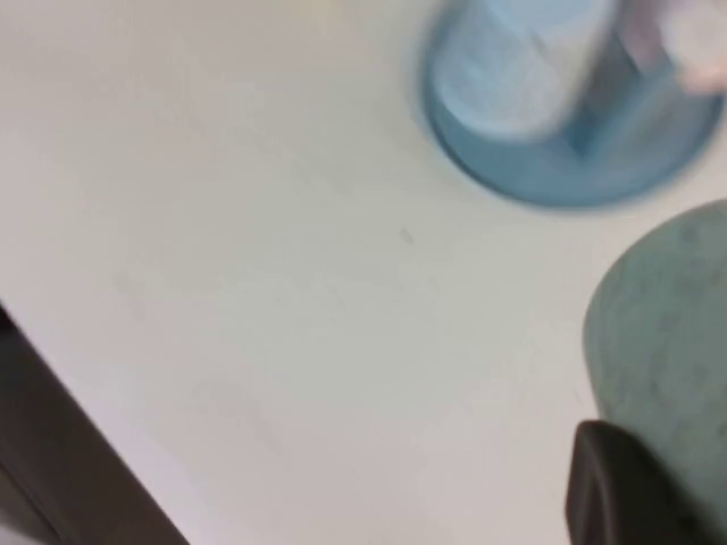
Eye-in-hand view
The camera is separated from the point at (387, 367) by 38.8cm.
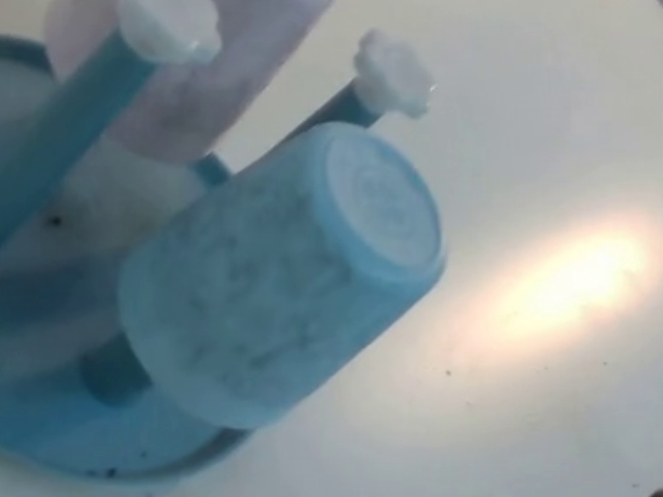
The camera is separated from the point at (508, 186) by 68.0cm.
